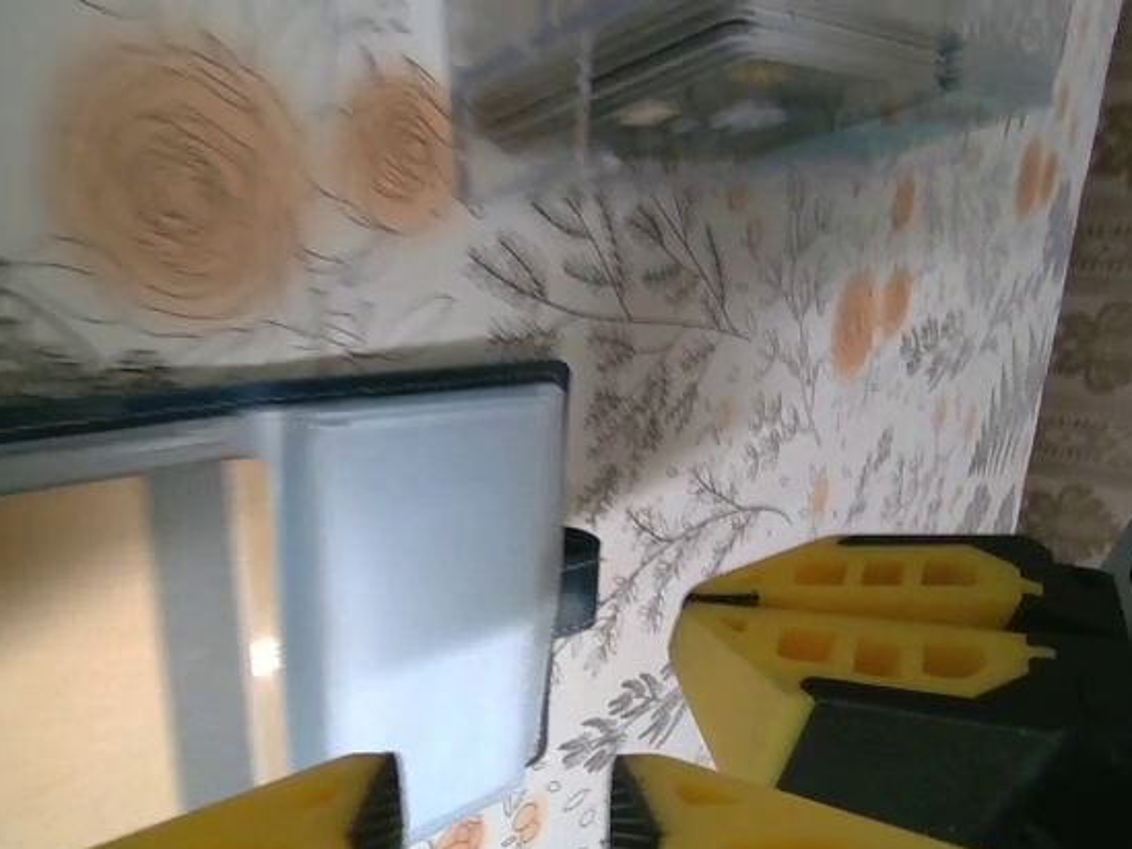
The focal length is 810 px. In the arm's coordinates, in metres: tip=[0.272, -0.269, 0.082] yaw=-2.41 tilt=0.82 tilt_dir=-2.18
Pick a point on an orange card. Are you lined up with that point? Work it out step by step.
Orange card: at (13, 660)
Spot straight below the gripper: (253, 640)
Offset right in the image ≈ -0.035 m
Offset up in the image ≈ 0.009 m (measured in the arm's xy plane; from this camera angle, the point appears below the landing spot)
Image right, in the arm's axes = (cos(yaw), sin(yaw)) = (cos(-2.41), sin(-2.41)) = (-0.744, -0.668)
Image up, in the arm's axes = (-sin(yaw), cos(yaw)) = (0.668, -0.744)
Move = offset right × image right + offset up × image up = -0.035 × (-0.744, -0.668) + 0.009 × (0.668, -0.744) = (0.032, 0.017) m
Target = tip + move = (0.272, -0.269) + (0.032, 0.017) = (0.304, -0.252) m
Distance to move = √(0.032² + 0.017²) = 0.036 m
Lined up (within 0.02 m)? 0.036 ≥ 0.02, so no
